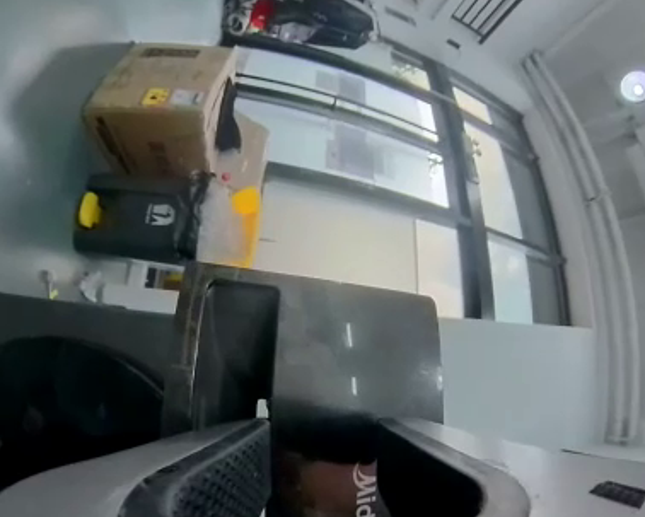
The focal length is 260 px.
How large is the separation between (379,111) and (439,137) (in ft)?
2.320

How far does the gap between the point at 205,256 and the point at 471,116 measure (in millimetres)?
3440

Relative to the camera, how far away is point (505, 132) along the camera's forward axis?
3.106 m

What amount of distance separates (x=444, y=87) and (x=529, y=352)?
3001 mm

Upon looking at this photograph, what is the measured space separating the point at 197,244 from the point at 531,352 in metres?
2.394

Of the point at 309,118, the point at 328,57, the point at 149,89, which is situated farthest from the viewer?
the point at 328,57

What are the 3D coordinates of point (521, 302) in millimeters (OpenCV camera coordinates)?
(2058, 410, 2274)

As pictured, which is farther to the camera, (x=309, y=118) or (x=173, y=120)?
(x=309, y=118)

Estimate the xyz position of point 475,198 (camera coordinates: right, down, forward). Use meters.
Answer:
(1.431, -0.590, 2.249)

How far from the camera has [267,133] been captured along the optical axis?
4.355ft

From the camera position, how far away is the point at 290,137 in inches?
75.52

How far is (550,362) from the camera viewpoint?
5.633 feet

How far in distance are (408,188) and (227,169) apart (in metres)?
1.530

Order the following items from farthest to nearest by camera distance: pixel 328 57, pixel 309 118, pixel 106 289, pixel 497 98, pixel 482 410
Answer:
pixel 497 98 > pixel 328 57 > pixel 309 118 > pixel 482 410 > pixel 106 289

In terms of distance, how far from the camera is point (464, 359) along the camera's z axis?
145.3 centimetres

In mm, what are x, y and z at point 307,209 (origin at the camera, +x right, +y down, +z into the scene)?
(-100, -347, 1805)

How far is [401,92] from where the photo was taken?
8.293 ft

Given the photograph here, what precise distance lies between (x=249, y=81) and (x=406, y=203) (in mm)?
1620

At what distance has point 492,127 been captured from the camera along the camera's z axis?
2.916m

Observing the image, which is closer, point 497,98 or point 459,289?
point 459,289

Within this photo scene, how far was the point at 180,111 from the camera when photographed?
738 mm

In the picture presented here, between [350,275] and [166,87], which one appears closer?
[166,87]

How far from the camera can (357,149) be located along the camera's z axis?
2050 mm
